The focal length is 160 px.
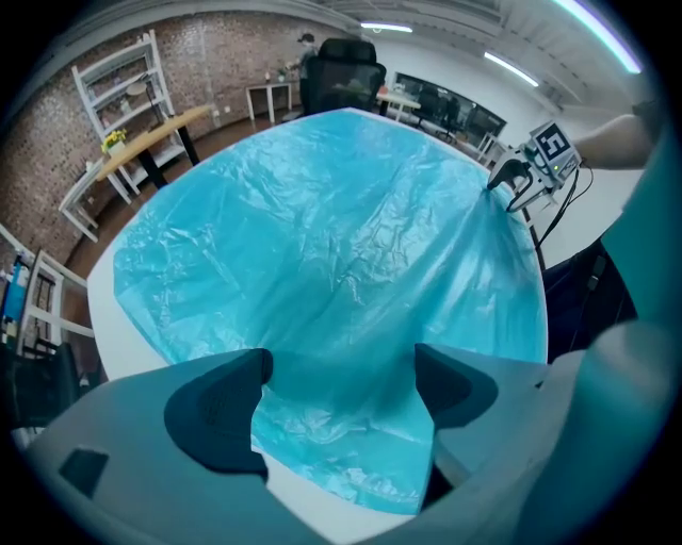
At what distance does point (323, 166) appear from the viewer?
0.208 meters

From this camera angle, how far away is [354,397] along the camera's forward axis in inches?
3.49

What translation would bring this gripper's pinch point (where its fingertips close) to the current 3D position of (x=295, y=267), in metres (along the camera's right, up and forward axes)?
(-0.042, 0.054, 0.020)

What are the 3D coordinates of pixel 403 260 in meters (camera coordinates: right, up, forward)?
(0.062, 0.008, 0.144)

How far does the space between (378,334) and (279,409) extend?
85mm

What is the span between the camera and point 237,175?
0.610 feet

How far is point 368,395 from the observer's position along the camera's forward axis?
0.294 feet

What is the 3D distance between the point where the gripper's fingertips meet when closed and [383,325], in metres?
0.029

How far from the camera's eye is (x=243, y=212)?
154 mm

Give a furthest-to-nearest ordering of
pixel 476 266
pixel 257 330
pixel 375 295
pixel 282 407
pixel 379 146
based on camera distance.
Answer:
pixel 379 146
pixel 476 266
pixel 375 295
pixel 257 330
pixel 282 407

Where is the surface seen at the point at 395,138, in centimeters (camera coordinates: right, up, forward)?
(13.9, 30.7, 30.6)

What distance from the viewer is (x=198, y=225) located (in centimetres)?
14.2

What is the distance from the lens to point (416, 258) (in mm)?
147

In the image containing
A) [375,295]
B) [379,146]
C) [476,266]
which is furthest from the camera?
[379,146]

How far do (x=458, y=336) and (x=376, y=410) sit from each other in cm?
9.2

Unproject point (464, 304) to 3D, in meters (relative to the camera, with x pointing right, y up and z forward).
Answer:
(0.121, -0.035, 0.128)

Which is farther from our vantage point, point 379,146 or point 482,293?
point 379,146

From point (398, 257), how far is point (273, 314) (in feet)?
0.385

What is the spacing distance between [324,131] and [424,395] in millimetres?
436

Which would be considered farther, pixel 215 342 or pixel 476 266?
pixel 476 266

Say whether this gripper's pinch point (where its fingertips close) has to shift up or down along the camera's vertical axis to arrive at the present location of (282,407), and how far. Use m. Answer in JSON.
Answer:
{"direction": "down", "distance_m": 0.036}

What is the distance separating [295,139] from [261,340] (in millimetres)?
329

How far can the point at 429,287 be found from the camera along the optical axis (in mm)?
133

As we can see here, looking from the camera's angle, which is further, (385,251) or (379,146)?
(379,146)

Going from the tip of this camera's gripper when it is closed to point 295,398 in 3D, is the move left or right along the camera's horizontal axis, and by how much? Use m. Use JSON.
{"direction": "left", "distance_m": 0.034}

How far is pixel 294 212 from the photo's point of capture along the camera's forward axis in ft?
0.524

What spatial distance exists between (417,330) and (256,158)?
1.017 ft
